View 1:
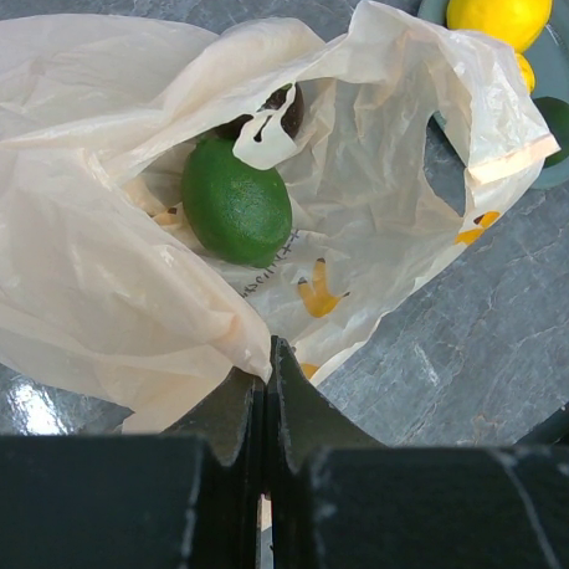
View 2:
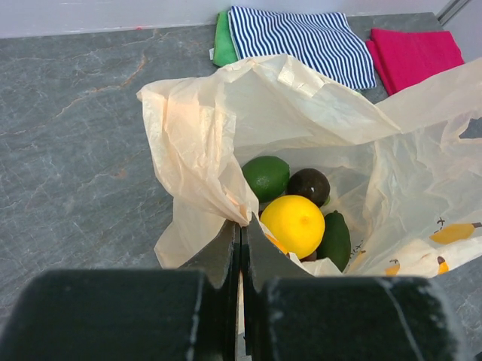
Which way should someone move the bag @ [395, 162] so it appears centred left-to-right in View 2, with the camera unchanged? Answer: left
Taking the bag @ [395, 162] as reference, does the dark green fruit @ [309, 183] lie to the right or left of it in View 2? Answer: left
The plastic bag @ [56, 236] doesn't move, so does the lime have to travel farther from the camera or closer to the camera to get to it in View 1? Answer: closer
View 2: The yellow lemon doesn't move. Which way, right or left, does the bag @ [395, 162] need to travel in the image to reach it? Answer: left
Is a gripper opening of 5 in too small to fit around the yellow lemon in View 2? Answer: no
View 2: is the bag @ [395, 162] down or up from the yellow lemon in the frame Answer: up
